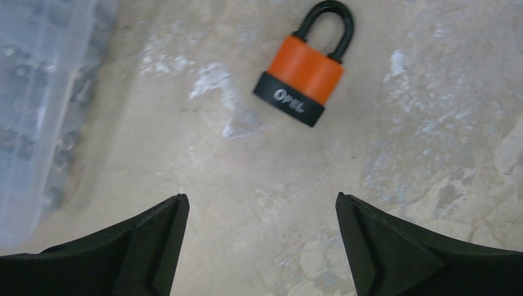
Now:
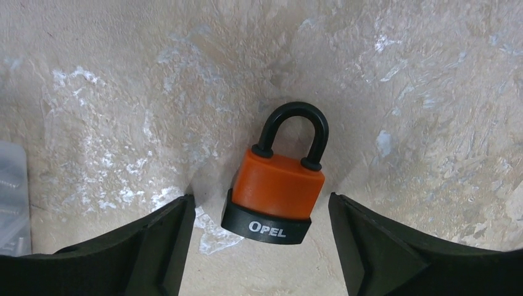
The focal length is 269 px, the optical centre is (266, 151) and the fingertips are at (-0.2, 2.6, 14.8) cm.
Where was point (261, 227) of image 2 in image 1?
[285, 97]
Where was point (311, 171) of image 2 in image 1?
[334, 61]
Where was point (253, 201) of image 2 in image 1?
[282, 72]
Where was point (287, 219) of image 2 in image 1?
[307, 97]
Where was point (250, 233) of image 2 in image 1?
[273, 100]
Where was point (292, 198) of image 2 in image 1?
[314, 79]
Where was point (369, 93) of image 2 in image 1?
[391, 11]
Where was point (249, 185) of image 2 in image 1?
[283, 58]
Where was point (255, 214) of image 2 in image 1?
[282, 83]
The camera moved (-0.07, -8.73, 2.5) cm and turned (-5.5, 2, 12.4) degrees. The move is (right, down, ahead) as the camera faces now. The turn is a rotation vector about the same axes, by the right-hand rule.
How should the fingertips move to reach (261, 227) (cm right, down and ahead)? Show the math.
Same point in image 1: (285, 97)
Lens distortion: small
Without the rotation = (285, 97) rotated by (5.5, -2, -12.4) degrees = (261, 68)
Parallax in y = 68 − 227 = -159 px
Pixels from centre = 68 − 151 = -83 px
Depth = (focal length × move down − pixels from centre × move ahead) ÷ parallax = (269 × (-8.73) − (-83) × 2.5) ÷ (-159) = (-2348.37 − (-207.5)) ÷ (-159) = -2140.87 ÷ (-159) = 13.5 cm
Right of the camera = (x − centre x) × depth ÷ focal length = (261 − 266) × 13.5 ÷ 269 = -0.3 cm
Down from the camera = (y − centre y) × depth ÷ focal length = (227 − 151) × 13.5 ÷ 269 = 3.8 cm
From the fingertips = (right, down, depth) − fingertips = (-0.3, 3.8, 13.5) − (-0.2, 2.6, 14.8) = (-0.1, 1.2, -1.3) cm
Is that point where the fingertips would close? yes
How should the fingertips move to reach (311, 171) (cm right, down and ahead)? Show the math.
Same point in image 1: (334, 61)
Lens distortion: small
Without the rotation = (334, 61) rotated by (5.5, -2, -12.4) degrees = (302, 20)
Parallax in y = 20 − 171 = -151 px
Pixels from centre = 20 − 151 = -131 px
Depth = (focal length × move down − pixels from centre × move ahead) ÷ parallax = (269 × (-8.73) − (-131) × 2.5) ÷ (-151) = (-2348.37 − (-327.5)) ÷ (-151) = -2020.87 ÷ (-151) = 13.4 cm
Right of the camera = (x − centre x) × depth ÷ focal length = (311 − 266) × 13.4 ÷ 269 = 2.2 cm
Down from the camera = (y − centre y) × depth ÷ focal length = (171 − 151) × 13.4 ÷ 269 = 1.0 cm
From the fingertips = (right, down, depth) − fingertips = (2.2, 1.0, 13.4) − (-0.2, 2.6, 14.8) = (2.4, -1.6, -1.4) cm
Is that point where the fingertips would close? no
